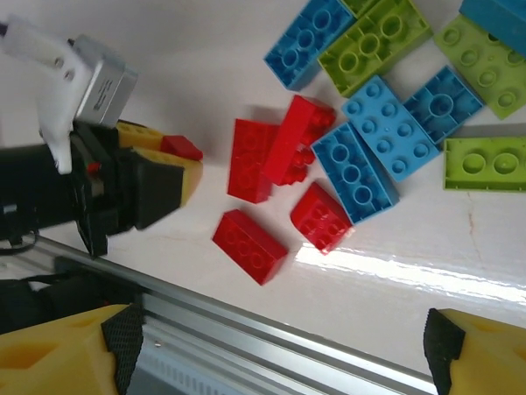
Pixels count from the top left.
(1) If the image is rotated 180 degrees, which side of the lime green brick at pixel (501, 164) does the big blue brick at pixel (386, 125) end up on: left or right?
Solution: right
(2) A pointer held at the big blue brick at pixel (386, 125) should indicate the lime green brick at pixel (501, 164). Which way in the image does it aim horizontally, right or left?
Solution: right
